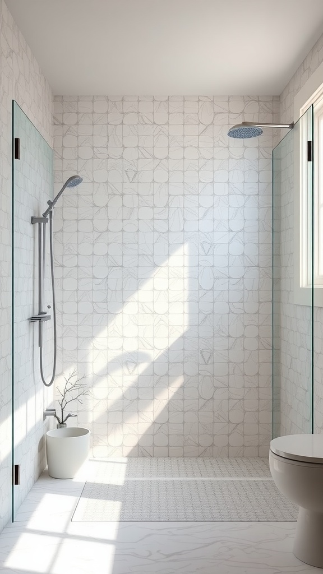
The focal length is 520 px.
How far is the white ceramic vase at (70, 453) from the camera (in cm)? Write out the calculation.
Endpoints: (67, 427), (67, 479)
Real size ≈ 31.7 cm
Size in the image = 479 − 427 = 52 px
Depth = focal length × real size / size in the image = 520 × 31.7 / 52 = 317.0 cm
